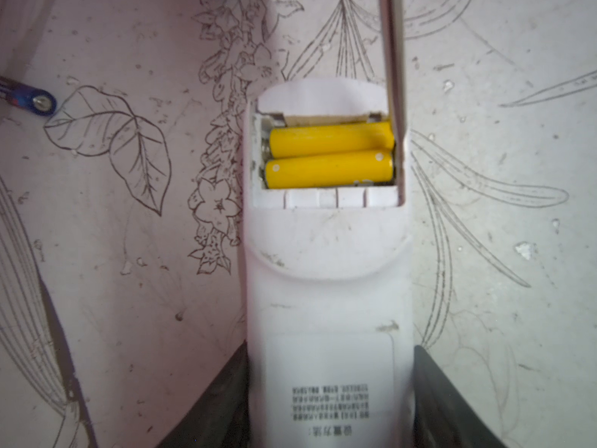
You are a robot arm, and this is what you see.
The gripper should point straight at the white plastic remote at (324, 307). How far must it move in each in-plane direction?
left: 0.00 m, up: 0.03 m
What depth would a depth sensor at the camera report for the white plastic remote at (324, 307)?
0.08 m
